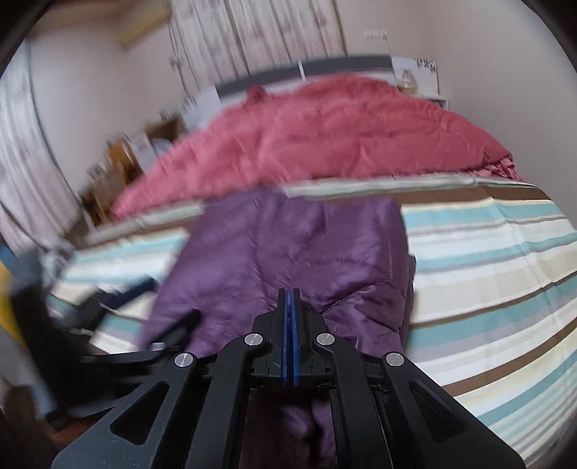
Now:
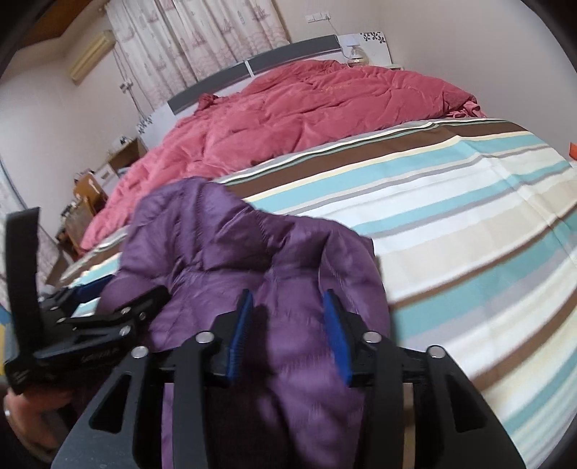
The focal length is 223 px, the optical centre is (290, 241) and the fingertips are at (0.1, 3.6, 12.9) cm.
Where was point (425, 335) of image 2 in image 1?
[437, 347]
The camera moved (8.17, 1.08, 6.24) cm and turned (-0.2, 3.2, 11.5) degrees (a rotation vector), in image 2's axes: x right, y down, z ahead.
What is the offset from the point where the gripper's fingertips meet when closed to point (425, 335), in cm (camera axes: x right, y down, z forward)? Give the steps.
In image 1: (437, 347)
Lens distortion: too large to triangulate
Estimated depth ≈ 12.5 cm
Right of the camera ≈ 9.5 cm
Down from the camera ≈ 6.6 cm
Offset = (right, down, depth) − fingertips = (9.5, 6.6, 12.5) − (0.1, 3.6, 12.9) = (9.4, 3.0, -0.4) cm
Between the fingers? no
